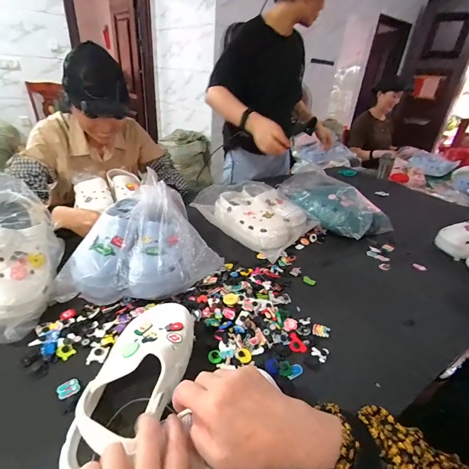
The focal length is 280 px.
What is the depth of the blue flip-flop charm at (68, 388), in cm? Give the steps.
Endpoints: (57, 394), (80, 383)
Actual size ≈ 3.7 cm
Apparent size = √((80 − 57)² + (394 − 383)²) = 25 px
Distance = focal length × actual size ÷ apparent size = 280 × 3.7 ÷ 25 = 41.4 cm
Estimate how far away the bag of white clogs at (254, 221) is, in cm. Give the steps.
Endpoints: (212, 185), (292, 245)
Actual size ≈ 31.2 cm
Apparent size = √((292 − 212)² + (245 − 185)²) = 100 px
Distance = focal length × actual size ÷ apparent size = 280 × 31.2 ÷ 100 = 87.4 cm
